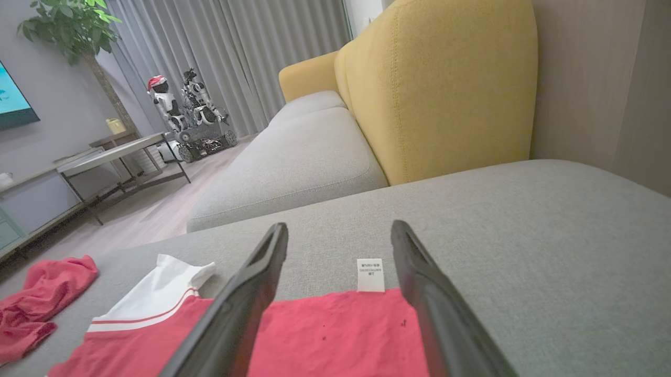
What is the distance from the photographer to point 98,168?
2.292m

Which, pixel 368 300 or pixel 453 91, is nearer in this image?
pixel 368 300

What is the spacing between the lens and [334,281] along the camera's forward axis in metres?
0.277

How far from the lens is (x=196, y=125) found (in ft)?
10.316

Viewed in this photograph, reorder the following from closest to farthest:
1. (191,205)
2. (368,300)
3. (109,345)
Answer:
1. (368,300)
2. (109,345)
3. (191,205)

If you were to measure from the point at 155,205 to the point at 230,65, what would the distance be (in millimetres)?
2261

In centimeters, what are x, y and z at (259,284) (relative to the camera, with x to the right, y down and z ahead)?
(-2.3, 2.3, 7.9)

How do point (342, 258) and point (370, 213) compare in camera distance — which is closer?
point (342, 258)

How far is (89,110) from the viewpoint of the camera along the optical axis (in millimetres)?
2626

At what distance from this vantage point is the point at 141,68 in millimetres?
3254

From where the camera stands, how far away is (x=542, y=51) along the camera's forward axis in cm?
47.1

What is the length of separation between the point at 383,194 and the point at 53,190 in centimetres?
270.6

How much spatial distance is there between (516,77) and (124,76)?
444.4 centimetres

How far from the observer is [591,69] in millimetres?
397

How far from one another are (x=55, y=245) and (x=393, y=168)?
100.24 inches

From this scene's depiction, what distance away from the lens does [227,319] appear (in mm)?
66

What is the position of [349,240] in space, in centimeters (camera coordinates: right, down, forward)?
(1.7, 3.9, 33.4)

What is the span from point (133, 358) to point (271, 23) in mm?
3788

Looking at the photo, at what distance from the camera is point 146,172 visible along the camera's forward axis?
9.661 feet

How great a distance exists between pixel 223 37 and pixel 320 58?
59.23 inches

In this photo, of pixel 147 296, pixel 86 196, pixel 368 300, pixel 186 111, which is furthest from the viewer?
pixel 186 111

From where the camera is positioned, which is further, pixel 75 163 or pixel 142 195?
pixel 142 195

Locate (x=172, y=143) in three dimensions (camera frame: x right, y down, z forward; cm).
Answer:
(-199.4, -81.6, 311.4)
